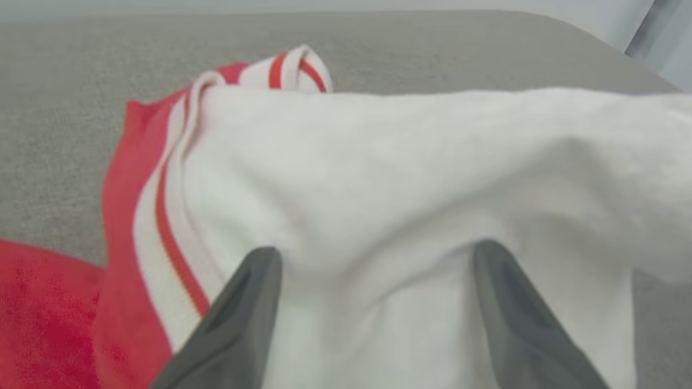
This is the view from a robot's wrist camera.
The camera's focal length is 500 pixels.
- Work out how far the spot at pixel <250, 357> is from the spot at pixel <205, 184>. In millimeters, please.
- Roughly 49 mm
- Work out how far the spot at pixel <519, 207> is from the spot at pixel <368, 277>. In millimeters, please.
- Roughly 37 mm
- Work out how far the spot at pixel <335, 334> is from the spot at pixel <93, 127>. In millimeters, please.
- Roughly 174 mm
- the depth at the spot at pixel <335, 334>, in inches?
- Roughly 4.3 in
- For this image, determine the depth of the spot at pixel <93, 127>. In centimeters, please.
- Roughly 23.1 cm
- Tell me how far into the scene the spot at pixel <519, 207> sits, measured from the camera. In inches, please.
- Roughly 4.2 in
